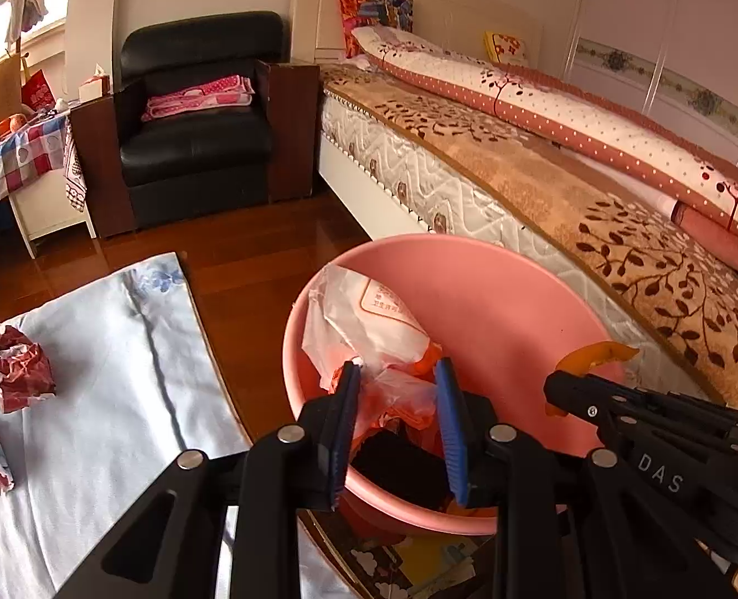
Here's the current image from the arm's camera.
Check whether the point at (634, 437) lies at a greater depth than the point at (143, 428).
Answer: Nope.
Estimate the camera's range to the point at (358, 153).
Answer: 927 millimeters.
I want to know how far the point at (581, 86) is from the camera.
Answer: 2035 millimeters.
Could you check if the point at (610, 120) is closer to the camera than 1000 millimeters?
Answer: Yep.
